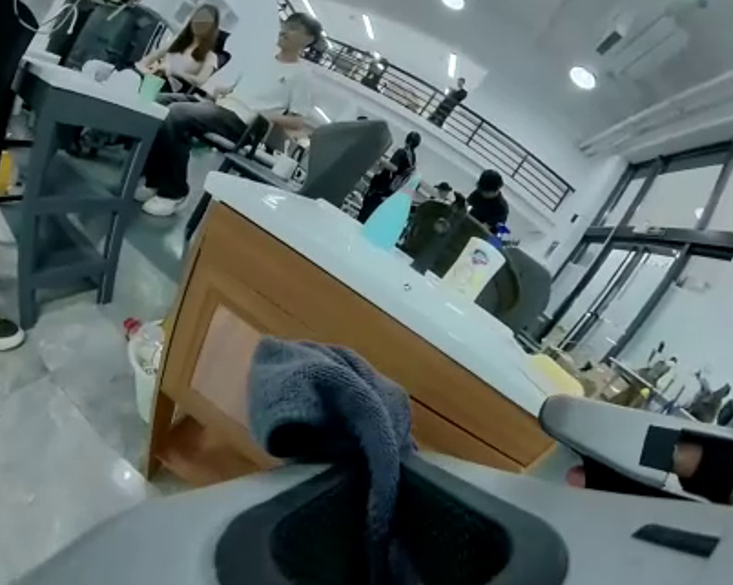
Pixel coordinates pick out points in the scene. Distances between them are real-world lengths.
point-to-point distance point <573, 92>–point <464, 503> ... 685 cm
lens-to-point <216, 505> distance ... 6 cm
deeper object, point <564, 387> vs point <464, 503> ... point <564, 387>
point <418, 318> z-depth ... 30 cm
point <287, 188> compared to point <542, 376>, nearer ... point <542, 376>
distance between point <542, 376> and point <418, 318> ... 21 cm
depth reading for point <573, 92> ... 395 cm
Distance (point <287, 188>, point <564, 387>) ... 100 cm
